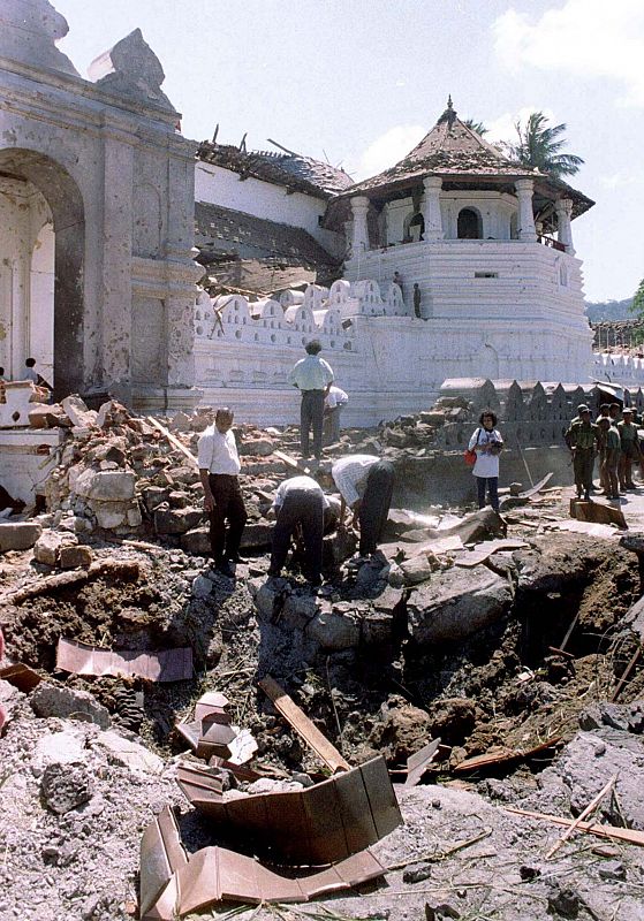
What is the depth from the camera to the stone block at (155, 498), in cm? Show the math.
Opposite edges: (140, 491), (169, 491)
Physical size parallel to the image plane ≈ 29.1 cm
Apparent size = 169 − 140 = 29 px
Focal length ≈ 720 px
Distance from the camera = focal length × physical size / apparent size = 720 × 29.1 / 29 = 722.5 cm
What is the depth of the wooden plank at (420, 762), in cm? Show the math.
Opposite edges: (439, 738), (405, 786)
Physical size parallel to the image plane ≈ 39.2 cm
Apparent size = √((439 − 405)² + (786 − 738)²) = 59 px
Distance from the camera = focal length × physical size / apparent size = 720 × 39.2 / 59 = 478.4 cm
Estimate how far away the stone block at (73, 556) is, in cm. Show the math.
Opposite edges: (57, 557), (92, 557)
Physical size parallel to the image plane ≈ 29.5 cm
Apparent size = 92 − 57 = 35 px
Distance from the camera = focal length × physical size / apparent size = 720 × 29.5 / 35 = 606.9 cm
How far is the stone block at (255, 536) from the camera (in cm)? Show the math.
Opposite edges: (241, 537), (272, 537)
Physical size parallel to the image plane ≈ 31.3 cm
Apparent size = 272 − 241 = 31 px
Distance from the camera = focal length × physical size / apparent size = 720 × 31.3 / 31 = 727.0 cm
